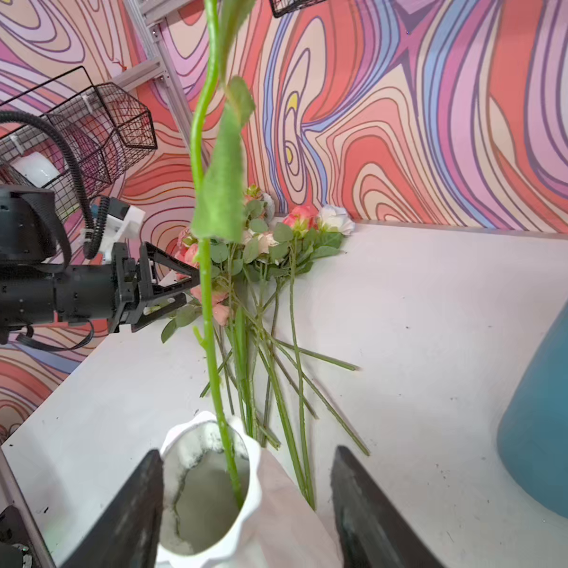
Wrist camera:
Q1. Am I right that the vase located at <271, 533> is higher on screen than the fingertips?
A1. No.

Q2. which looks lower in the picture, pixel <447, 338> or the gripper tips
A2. In the picture, the gripper tips appear lower than pixel <447, 338>.

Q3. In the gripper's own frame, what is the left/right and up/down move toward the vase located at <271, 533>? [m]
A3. Go 0.013 m to the right and 0.096 m down.

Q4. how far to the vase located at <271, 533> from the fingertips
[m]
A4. Around 0.103 m, I'd say.

